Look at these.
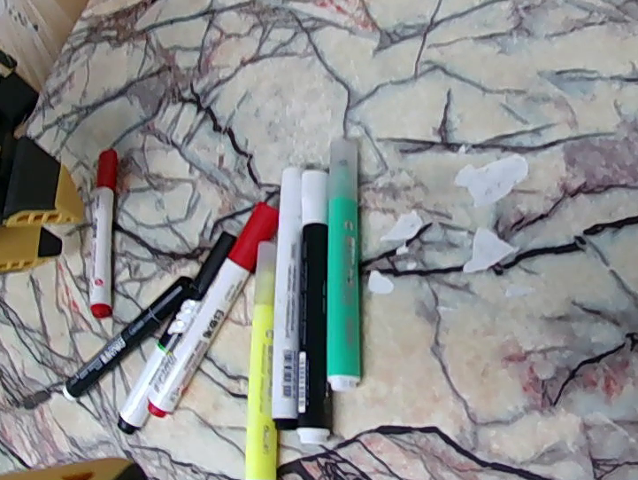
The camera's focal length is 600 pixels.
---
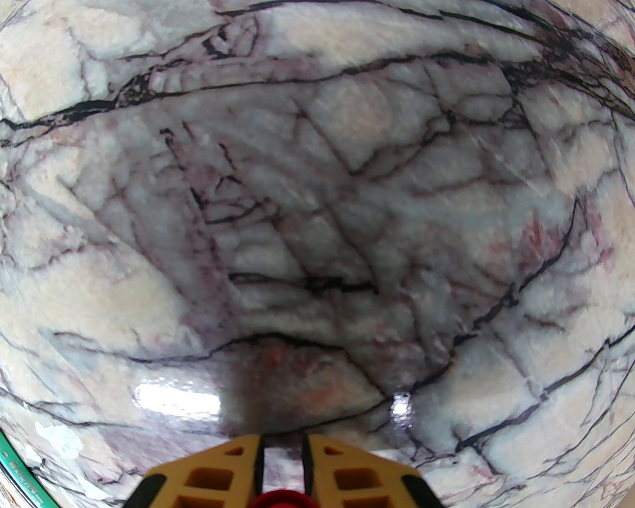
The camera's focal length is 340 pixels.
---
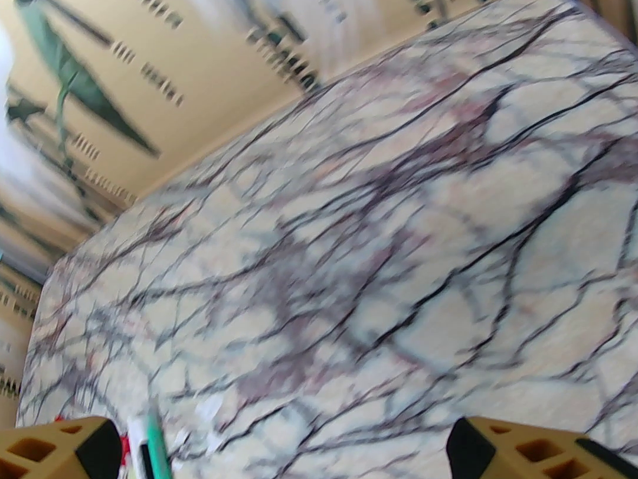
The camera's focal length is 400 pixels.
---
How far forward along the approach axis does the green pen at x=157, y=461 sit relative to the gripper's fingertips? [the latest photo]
118 mm.
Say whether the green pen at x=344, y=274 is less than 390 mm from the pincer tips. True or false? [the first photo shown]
True.
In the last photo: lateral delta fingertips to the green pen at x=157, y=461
Left by 129 mm.
